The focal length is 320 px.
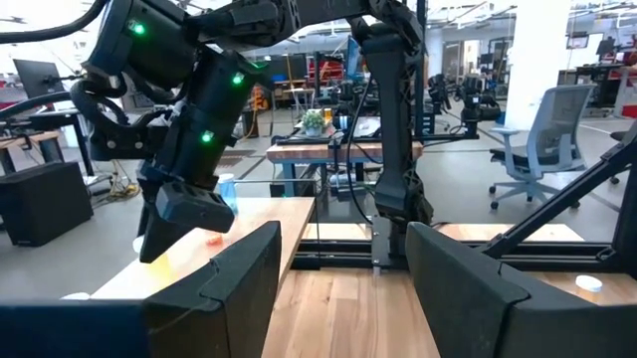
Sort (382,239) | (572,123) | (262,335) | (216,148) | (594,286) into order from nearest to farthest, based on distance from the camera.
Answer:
(262,335)
(216,148)
(594,286)
(382,239)
(572,123)

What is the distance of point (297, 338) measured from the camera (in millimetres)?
447

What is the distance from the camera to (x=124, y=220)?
2.92 meters

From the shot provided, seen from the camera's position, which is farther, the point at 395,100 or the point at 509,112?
the point at 509,112

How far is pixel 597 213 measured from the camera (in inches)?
93.93

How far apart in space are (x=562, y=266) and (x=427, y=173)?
289.5 cm

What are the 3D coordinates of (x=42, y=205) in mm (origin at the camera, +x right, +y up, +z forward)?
(-2200, -188, 2520)

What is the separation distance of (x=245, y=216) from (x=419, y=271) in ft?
1.43

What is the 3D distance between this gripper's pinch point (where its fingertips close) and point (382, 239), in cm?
55.0

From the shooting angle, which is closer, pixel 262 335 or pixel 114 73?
pixel 262 335

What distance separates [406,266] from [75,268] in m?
2.49

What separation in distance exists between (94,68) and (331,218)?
213.4 centimetres

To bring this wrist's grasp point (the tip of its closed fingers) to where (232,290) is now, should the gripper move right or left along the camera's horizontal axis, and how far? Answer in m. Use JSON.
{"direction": "left", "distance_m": 0.027}

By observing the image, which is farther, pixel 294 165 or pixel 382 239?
pixel 294 165

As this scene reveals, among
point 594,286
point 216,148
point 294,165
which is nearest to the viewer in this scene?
point 216,148

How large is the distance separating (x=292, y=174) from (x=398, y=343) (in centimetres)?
130.5

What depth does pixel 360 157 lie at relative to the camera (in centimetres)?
154.5

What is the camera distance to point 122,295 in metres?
0.33

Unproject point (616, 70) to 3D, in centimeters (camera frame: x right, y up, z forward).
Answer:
(417.1, 157.3, 450.3)

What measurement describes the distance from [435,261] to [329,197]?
2556mm

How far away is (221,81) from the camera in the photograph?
279 mm

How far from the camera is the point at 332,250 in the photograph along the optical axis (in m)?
0.64

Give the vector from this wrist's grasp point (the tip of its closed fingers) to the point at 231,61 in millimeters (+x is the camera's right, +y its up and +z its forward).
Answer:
(-88, 124, 169)

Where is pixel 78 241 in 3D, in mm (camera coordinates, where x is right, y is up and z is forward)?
(-1949, -479, 2564)

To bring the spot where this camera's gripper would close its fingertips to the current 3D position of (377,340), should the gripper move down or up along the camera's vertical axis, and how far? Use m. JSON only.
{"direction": "down", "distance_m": 0.196}

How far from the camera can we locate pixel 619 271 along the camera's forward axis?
52.9 centimetres

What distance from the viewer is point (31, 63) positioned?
3124mm
